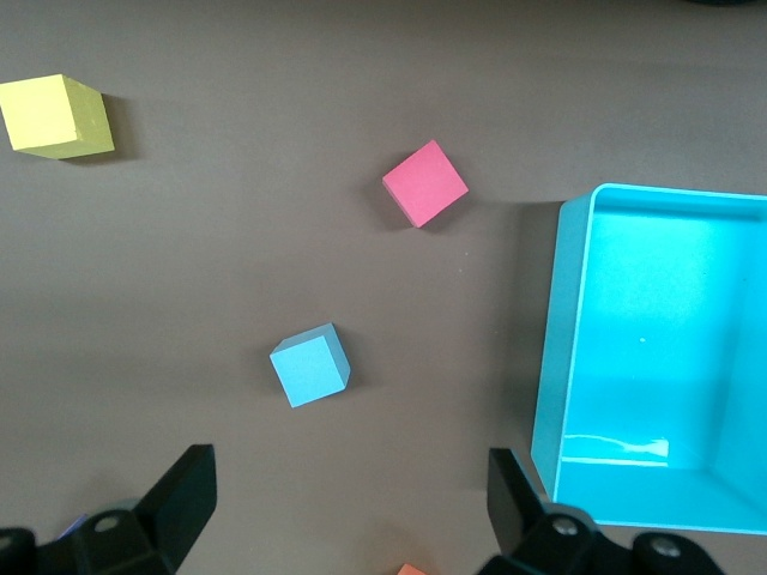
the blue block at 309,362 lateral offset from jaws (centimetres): 6.2 left
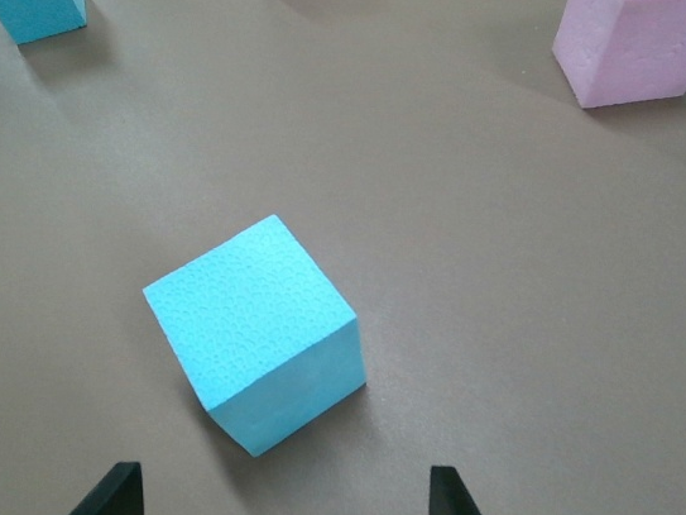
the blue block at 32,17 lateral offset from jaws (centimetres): 21.8 left
